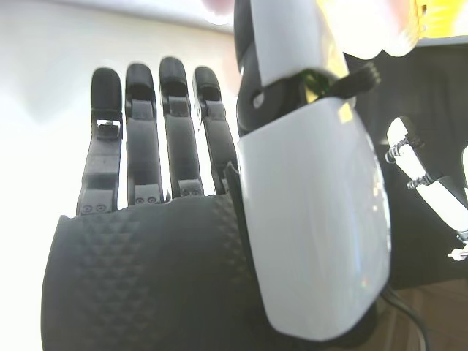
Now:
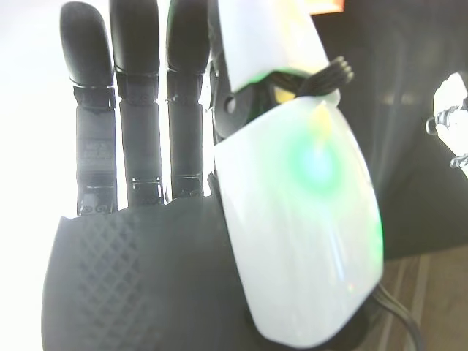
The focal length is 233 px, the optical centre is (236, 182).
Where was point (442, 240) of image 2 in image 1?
[420, 275]
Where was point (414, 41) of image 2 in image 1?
[382, 96]
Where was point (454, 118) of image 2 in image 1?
[402, 150]
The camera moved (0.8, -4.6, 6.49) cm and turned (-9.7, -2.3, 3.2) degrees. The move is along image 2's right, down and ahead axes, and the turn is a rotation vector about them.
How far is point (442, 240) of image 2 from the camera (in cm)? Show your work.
Same point in image 1: (420, 275)
Lens distortion: too large to triangulate
Depth by eye ≈ 84.6 cm
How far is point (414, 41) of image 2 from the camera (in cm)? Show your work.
Same point in image 1: (382, 96)
Lens distortion: too large to triangulate
Depth by eye ≈ 57.2 cm
